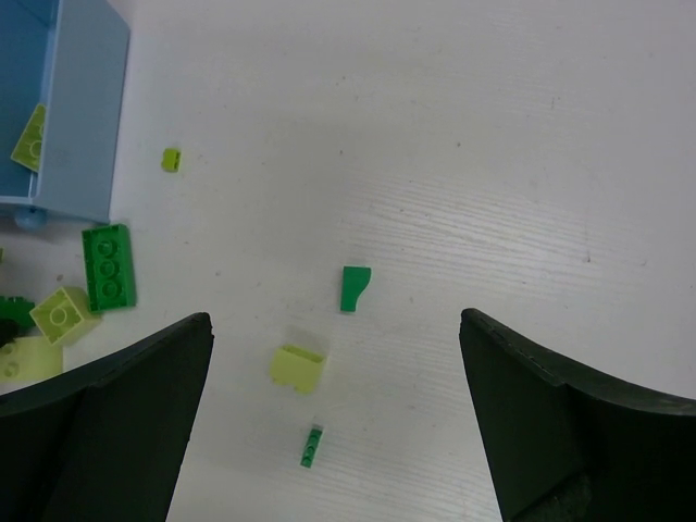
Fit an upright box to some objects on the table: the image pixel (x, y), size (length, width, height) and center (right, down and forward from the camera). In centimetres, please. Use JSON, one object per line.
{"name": "green toy block", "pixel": [301, 369], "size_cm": [3.3, 2.5, 3.0], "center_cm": [-3.3, 7.4, 29.8]}

